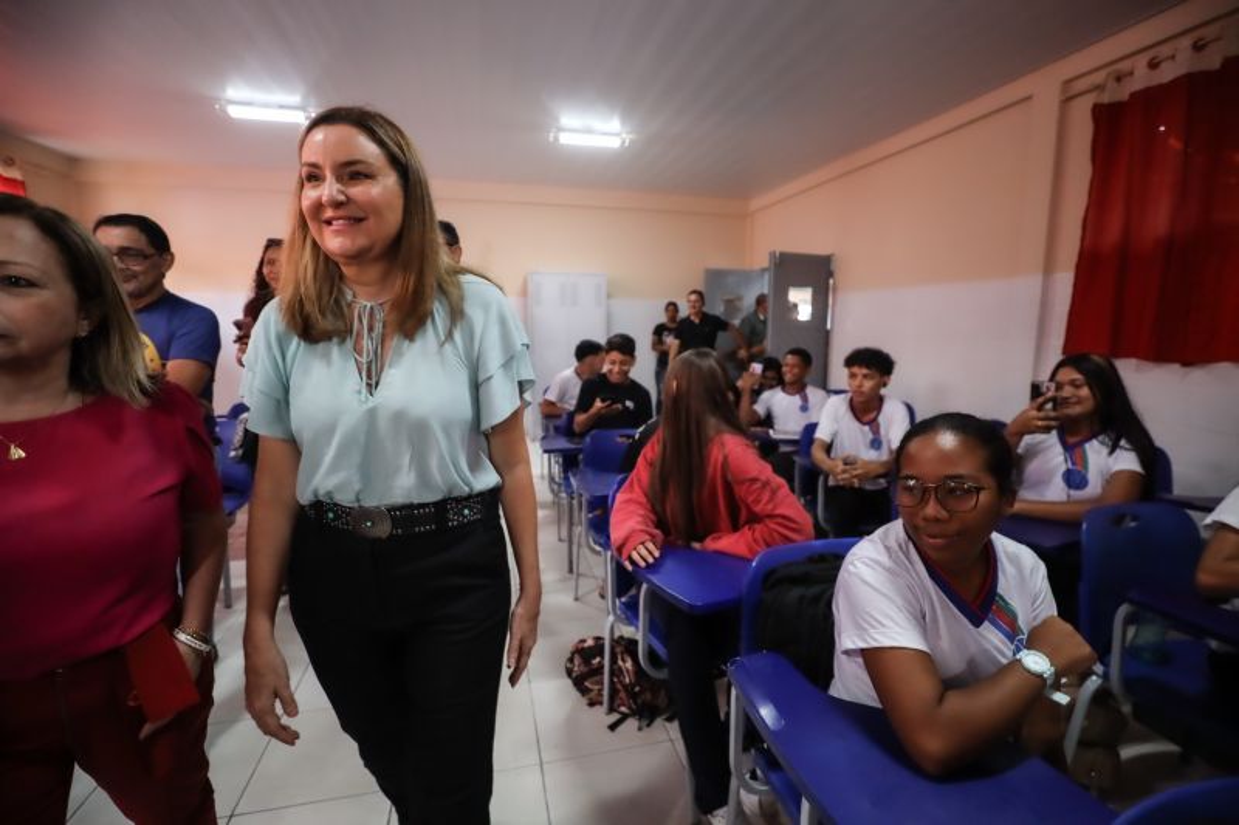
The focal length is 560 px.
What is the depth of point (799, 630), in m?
1.258
